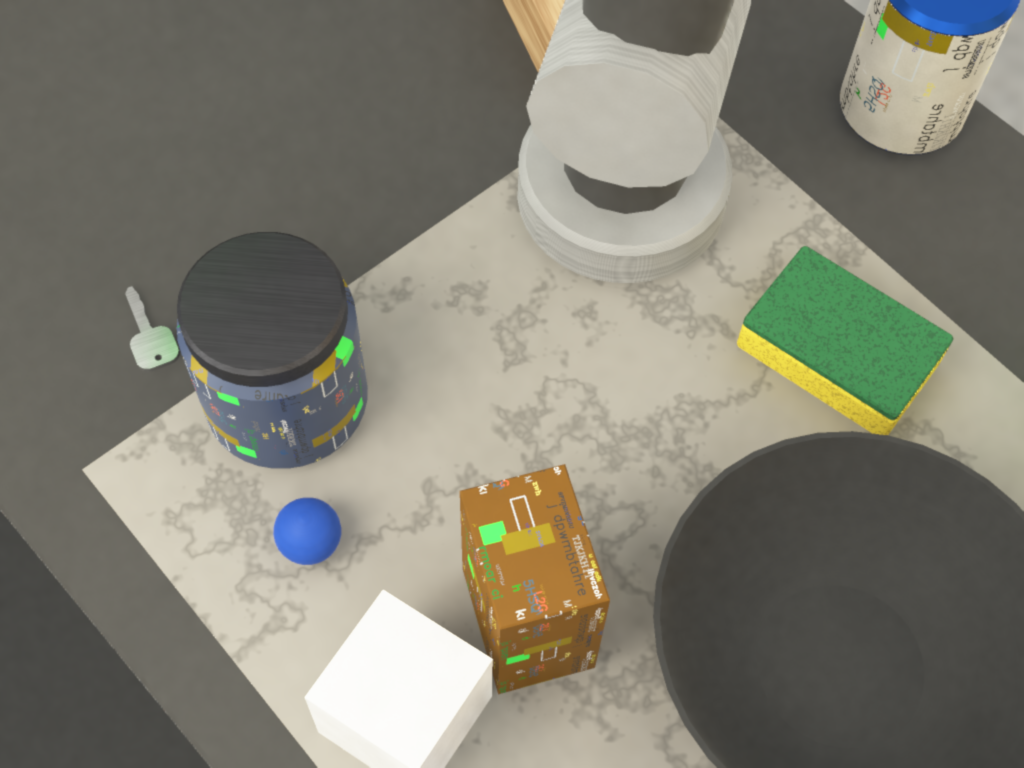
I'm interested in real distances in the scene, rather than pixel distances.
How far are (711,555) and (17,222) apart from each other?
428 mm

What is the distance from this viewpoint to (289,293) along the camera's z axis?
2.227ft

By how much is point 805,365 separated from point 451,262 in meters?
0.202

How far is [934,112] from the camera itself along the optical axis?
81.0cm

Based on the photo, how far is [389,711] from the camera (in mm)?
631

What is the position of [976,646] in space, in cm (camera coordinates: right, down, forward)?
(22.1, 12.5, 69.4)

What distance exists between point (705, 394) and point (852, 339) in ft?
0.266

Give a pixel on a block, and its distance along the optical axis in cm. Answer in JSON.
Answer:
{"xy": [401, 690], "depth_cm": 63.5}

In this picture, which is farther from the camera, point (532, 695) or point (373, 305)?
point (373, 305)

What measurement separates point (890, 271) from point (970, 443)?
0.110 meters

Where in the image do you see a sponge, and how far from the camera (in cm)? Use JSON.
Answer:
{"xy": [843, 341], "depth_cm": 75.6}

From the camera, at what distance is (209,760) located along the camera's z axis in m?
0.680

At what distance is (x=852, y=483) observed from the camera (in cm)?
71.0

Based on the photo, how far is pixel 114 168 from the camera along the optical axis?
0.835 metres

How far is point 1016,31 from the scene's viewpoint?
1.097 metres

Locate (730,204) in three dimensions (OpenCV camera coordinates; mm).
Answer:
(124, -102, 830)

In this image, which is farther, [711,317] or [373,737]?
[711,317]

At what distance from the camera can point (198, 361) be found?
0.673 m

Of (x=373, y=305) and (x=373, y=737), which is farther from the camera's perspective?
(x=373, y=305)
